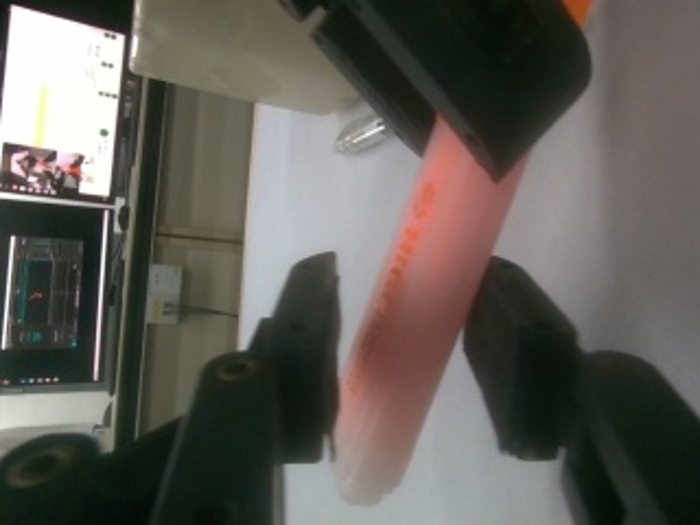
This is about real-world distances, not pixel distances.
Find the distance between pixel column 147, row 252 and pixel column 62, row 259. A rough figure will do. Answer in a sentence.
The actual distance between pixel column 147, row 252 and pixel column 62, row 259 is close to 0.5 m.

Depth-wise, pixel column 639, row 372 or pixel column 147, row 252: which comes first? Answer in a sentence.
When pixel column 639, row 372 and pixel column 147, row 252 are compared by distance to the camera, the closer is pixel column 639, row 372.

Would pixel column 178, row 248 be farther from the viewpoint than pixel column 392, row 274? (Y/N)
Y

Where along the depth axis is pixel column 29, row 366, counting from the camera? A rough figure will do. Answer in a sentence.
The picture puts pixel column 29, row 366 at a depth of 1.5 m.

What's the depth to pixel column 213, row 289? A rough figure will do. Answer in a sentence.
From where the picture was taken, pixel column 213, row 289 is about 1.5 m away.

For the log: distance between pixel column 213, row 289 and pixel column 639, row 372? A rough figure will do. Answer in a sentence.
The estimated distance from pixel column 639, row 372 to pixel column 213, row 289 is 1.5 m.

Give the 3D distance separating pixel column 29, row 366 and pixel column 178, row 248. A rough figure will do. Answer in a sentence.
From pixel column 29, row 366 to pixel column 178, row 248 it is 0.6 m.

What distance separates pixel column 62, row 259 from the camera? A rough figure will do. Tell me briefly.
The scene depth at pixel column 62, row 259 is 1.6 m.

